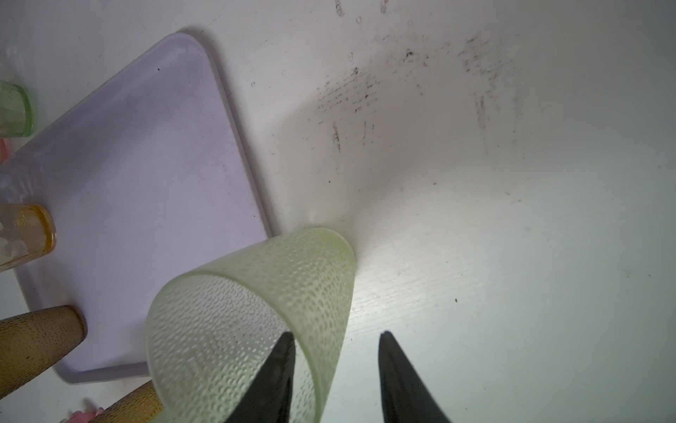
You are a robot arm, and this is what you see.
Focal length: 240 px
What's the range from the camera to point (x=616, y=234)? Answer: About 5.5 inches
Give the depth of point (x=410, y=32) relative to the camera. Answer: About 6.1 inches
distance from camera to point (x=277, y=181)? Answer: About 7.6 inches
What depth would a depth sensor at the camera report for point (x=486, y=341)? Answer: About 6.6 inches
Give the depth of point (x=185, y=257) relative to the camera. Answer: About 9.0 inches
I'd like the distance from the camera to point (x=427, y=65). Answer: About 6.1 inches
